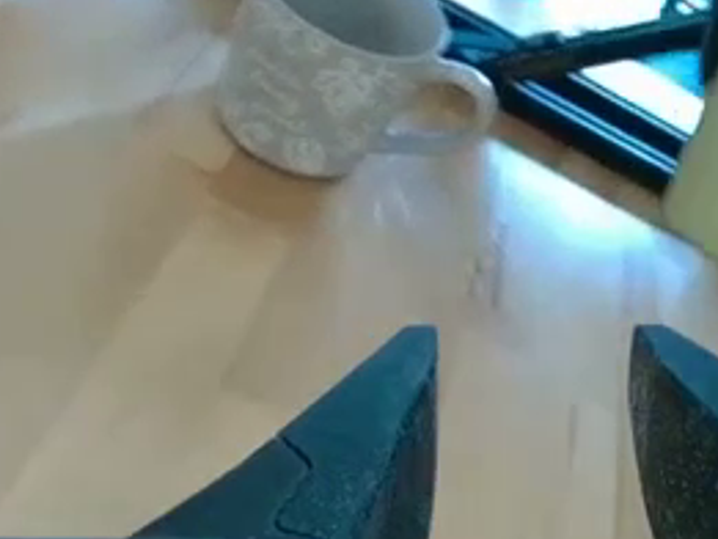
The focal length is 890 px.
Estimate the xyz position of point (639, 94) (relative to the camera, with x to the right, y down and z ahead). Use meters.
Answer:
(0.221, -0.137, 0.675)

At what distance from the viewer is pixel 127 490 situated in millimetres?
337

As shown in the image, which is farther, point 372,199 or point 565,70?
point 565,70

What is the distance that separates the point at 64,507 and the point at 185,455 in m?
0.048

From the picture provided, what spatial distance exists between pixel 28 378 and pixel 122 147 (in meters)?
0.140

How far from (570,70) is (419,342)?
0.525 metres

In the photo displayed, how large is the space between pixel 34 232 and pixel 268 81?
0.425ft

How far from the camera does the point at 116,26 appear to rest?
50.6 cm

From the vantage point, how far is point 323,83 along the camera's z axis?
42.8 centimetres

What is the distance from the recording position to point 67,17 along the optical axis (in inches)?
19.44

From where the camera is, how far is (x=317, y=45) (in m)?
0.413

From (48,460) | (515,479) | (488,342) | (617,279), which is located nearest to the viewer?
(48,460)

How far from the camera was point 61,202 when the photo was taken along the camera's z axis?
410mm

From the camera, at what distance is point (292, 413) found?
0.385 metres

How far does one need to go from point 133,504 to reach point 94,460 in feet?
0.071

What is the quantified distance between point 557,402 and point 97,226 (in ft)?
0.780

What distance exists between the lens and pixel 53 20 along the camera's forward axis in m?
0.488

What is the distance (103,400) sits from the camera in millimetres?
355

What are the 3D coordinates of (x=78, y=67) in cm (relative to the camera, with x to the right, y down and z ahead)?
(-14.4, -10.6, 47.1)

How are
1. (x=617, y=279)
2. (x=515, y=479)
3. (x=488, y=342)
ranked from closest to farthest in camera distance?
(x=515, y=479), (x=488, y=342), (x=617, y=279)

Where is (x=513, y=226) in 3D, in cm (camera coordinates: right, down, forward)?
(9.4, -2.6, 53.4)

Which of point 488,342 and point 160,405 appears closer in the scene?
point 160,405

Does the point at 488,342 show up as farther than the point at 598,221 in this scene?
No
